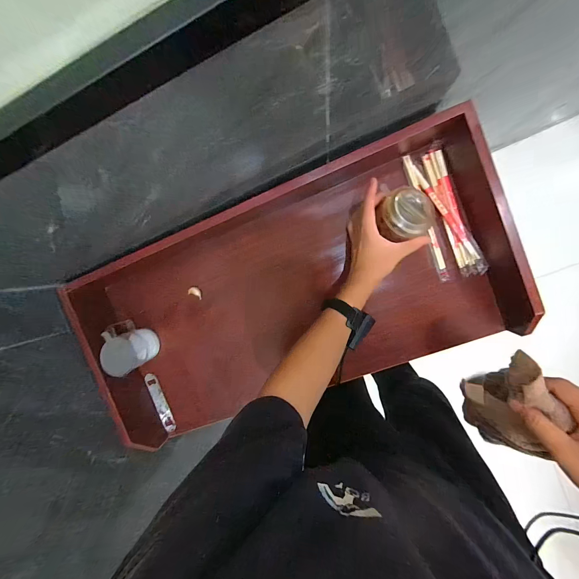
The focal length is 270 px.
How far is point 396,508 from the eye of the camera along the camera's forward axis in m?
0.289

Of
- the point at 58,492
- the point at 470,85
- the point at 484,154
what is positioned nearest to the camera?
the point at 484,154

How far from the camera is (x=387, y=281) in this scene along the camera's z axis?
0.561 metres

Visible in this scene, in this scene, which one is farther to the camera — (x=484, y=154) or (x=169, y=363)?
(x=169, y=363)

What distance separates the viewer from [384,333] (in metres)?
0.581

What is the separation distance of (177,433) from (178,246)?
463mm

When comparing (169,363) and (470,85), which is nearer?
(169,363)

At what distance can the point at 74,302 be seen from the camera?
1.888ft

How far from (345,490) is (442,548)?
0.301 ft

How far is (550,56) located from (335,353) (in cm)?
160.2

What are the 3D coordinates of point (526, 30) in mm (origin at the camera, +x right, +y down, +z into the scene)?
(963, -1052, 1117)

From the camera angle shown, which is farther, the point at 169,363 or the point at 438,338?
the point at 169,363

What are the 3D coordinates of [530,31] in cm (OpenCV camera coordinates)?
(97.5, -104.6, 111.3)

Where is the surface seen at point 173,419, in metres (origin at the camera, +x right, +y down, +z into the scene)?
(-0.287, 0.322, 0.682)

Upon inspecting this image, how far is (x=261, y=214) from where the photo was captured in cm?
59.8

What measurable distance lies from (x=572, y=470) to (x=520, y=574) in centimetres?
11.0

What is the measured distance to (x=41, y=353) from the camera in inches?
20.55

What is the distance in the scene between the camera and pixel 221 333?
2.215ft

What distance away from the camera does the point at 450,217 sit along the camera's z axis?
516 millimetres

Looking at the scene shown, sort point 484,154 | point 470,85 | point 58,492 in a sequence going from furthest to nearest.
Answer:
point 470,85, point 58,492, point 484,154

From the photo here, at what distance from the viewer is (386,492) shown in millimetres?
316

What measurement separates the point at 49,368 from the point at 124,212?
368 millimetres

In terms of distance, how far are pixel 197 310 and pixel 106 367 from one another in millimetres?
214
